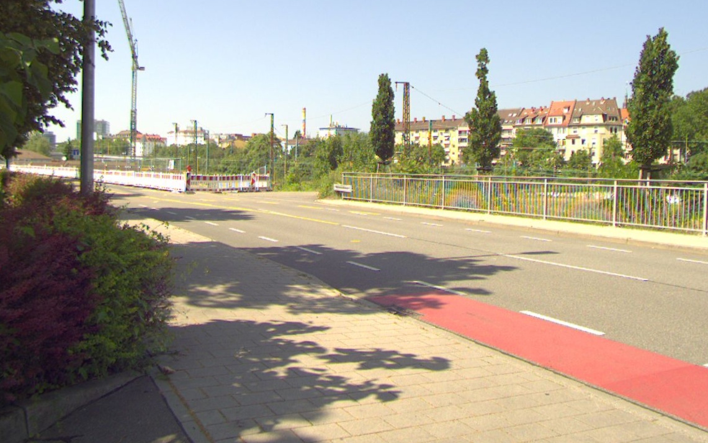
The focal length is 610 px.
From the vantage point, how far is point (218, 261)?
8654mm

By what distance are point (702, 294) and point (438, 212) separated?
12987 mm

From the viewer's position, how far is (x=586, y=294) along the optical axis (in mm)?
7847

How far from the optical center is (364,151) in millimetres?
44364

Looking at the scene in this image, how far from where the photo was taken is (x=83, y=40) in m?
7.57

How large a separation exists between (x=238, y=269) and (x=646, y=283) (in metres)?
5.56

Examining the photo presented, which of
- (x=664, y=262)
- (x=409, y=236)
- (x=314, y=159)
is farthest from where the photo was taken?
(x=314, y=159)

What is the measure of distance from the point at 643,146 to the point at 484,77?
285 inches

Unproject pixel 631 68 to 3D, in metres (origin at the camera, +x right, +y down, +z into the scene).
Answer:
(8.22, -4.41, 18.69)

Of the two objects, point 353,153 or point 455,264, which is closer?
point 455,264

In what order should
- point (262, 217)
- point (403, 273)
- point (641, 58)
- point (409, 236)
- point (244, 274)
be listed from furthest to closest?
point (641, 58)
point (262, 217)
point (409, 236)
point (403, 273)
point (244, 274)

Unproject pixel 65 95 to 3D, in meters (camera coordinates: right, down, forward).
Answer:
(-4.01, -1.67, 8.10)

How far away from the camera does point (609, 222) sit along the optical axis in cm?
1729

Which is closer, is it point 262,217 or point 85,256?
point 85,256

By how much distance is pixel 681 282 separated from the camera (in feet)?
29.1

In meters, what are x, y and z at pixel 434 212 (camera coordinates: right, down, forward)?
(2.68, -0.31, 21.14)

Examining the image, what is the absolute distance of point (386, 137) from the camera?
31.1 meters

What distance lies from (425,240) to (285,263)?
474 centimetres

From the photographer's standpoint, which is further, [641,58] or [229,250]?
[641,58]

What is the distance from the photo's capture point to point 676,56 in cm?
1827

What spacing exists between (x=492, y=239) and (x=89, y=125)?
886 cm

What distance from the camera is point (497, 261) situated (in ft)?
33.9

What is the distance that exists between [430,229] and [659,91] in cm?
868
